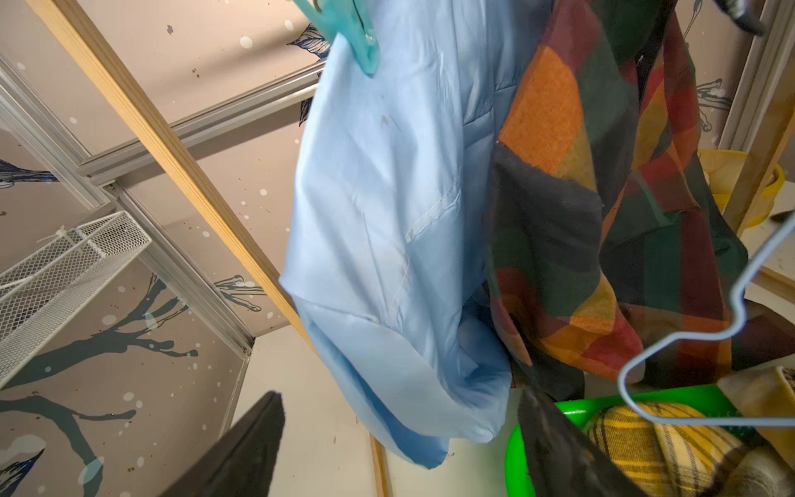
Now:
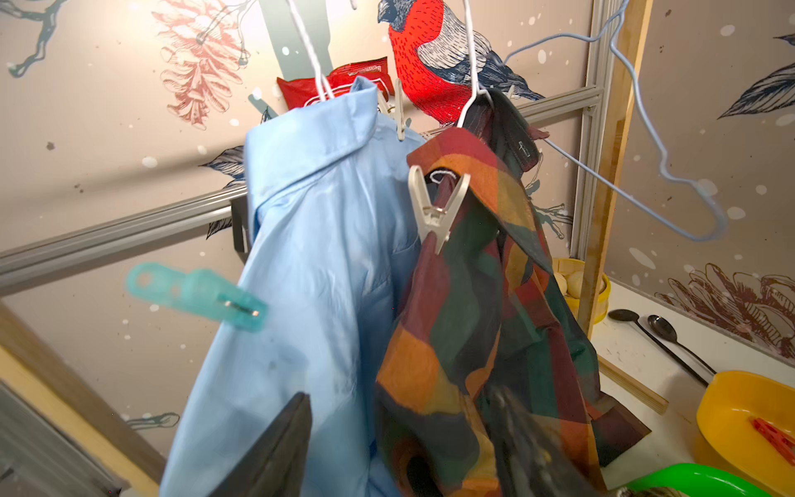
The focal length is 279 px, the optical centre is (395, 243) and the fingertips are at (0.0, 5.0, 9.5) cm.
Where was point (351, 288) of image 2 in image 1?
[459, 86]
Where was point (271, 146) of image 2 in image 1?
out of view
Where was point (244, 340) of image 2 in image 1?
[358, 79]
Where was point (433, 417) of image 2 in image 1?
[565, 183]
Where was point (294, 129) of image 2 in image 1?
out of view
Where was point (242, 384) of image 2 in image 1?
[360, 120]
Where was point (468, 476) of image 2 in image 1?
[578, 313]
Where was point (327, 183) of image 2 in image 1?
out of view
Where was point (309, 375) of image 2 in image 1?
[416, 158]
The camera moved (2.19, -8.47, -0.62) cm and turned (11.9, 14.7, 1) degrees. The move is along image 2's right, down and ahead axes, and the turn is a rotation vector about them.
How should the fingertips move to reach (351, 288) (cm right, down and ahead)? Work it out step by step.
Same point in image 1: (459, 86)
Lens distortion: small, but non-square pixels can throw off triangulation
Depth by eye ≈ 19.9 cm
Right of the camera ≈ -3.2 cm
Down from the camera ≈ 3.0 cm
Offset = (right, down, depth) - fingertips = (-3.2, 3.0, 19.9) - (0.0, 5.0, 9.5) = (-3.2, -2.0, 10.4) cm
Is that point where the fingertips would close? no
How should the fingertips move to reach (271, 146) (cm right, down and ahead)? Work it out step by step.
Same point in image 1: out of view, so can't triangulate
Depth by eye ≈ 14.7 cm
Right of the camera ≈ -6.6 cm
Down from the camera ≈ -4.8 cm
Offset = (right, down, depth) - fingertips = (-6.6, -4.8, 14.7) - (0.0, 5.0, 9.5) = (-6.6, -9.8, 5.2) cm
Is that point where the fingertips would close? no
